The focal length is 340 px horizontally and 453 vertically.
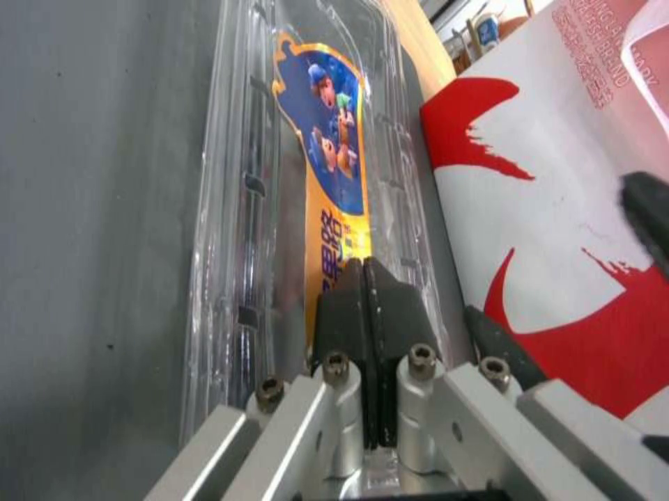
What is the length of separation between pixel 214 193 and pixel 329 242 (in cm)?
5.1

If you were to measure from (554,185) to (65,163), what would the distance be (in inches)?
11.97

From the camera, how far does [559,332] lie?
0.251 meters

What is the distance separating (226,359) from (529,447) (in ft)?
0.314

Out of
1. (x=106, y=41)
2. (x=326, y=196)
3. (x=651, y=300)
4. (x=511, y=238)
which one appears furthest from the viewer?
(x=511, y=238)

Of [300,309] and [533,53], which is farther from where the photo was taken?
[533,53]

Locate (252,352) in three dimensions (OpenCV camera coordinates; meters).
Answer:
(-0.032, 0.029, 0.132)

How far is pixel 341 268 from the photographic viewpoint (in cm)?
15.1

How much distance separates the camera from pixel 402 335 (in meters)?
0.108

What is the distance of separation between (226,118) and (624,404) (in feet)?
0.908

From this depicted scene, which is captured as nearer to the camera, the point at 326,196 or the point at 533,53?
the point at 326,196

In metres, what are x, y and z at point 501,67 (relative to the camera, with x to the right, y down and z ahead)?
(0.162, -0.135, 0.329)

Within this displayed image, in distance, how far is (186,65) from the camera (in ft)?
0.471

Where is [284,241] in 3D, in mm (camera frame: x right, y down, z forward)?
(-23, -4, 159)

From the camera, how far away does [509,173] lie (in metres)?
0.295

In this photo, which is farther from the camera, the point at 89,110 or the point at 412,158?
the point at 412,158

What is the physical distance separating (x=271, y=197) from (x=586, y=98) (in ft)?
0.851

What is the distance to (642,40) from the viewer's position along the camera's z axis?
0.806ft

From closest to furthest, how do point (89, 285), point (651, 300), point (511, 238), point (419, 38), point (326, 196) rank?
point (89, 285)
point (326, 196)
point (651, 300)
point (511, 238)
point (419, 38)

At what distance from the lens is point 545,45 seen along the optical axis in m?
0.302

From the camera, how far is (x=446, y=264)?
1.018 feet

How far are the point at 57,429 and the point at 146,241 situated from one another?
0.149 feet

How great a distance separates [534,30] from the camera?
1.031 feet
